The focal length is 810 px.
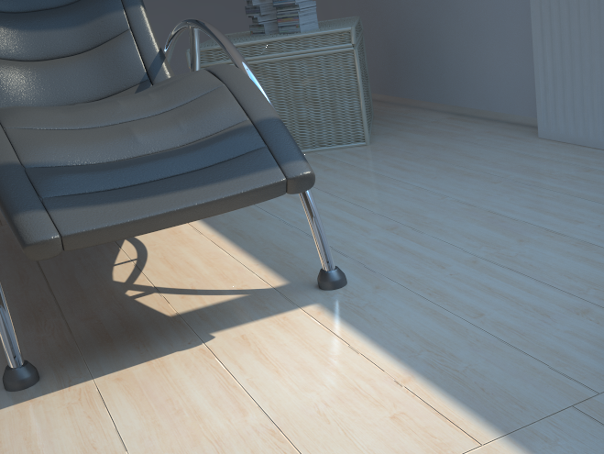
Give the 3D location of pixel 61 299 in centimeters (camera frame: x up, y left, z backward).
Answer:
(-20, 66, -230)

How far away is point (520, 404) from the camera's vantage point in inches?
54.6

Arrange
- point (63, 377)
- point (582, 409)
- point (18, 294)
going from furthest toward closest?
point (18, 294) > point (63, 377) > point (582, 409)

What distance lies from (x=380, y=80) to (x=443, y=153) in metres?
1.48

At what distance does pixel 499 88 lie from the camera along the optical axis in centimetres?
361

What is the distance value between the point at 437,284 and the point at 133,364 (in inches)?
28.9

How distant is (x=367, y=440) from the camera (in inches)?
53.7

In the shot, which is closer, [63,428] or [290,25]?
[63,428]

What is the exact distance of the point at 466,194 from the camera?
265 centimetres

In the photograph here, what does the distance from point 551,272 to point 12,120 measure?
1.32 metres

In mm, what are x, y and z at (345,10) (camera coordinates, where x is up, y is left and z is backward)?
(1268, -255, -4806)

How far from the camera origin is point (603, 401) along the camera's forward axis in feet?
4.44

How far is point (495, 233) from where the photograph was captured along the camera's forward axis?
2247 millimetres

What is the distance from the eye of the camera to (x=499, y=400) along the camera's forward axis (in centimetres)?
141

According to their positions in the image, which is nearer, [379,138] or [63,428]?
[63,428]

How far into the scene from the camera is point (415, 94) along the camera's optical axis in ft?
14.1

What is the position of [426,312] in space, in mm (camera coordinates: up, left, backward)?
(-193, -282, -1820)

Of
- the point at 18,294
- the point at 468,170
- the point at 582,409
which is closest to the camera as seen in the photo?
the point at 582,409

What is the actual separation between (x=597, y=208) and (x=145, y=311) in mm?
1300

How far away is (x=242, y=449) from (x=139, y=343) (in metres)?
0.59

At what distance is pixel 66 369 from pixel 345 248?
0.85 m

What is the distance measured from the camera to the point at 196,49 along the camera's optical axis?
2.64 metres

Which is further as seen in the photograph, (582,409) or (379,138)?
(379,138)
